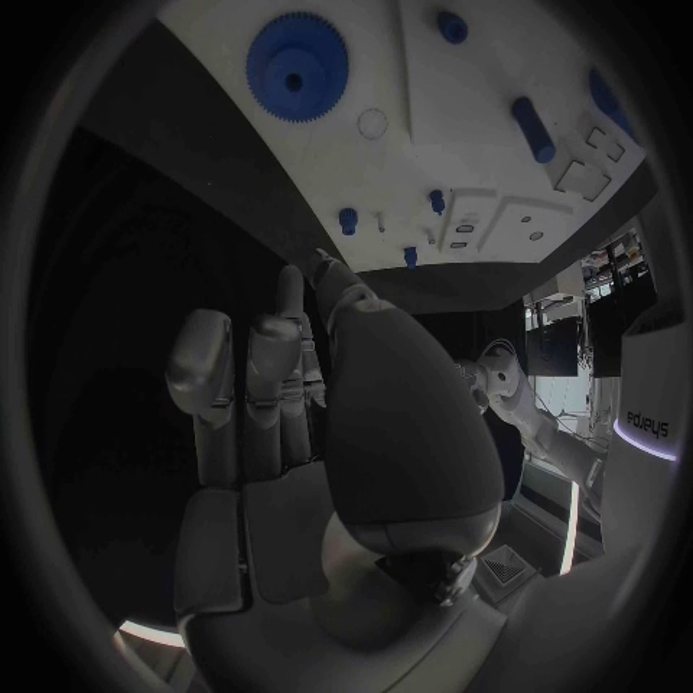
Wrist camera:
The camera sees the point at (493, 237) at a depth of 21.0 cm.
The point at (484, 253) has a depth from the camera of 25.8 cm.
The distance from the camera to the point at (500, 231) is 19.4 cm.
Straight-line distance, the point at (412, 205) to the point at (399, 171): 5.0 cm.
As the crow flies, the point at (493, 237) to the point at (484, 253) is 5.3 cm.
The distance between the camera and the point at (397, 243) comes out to 26.7 cm.
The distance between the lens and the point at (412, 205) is 19.1 cm.
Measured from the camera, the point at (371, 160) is 14.0 cm away.
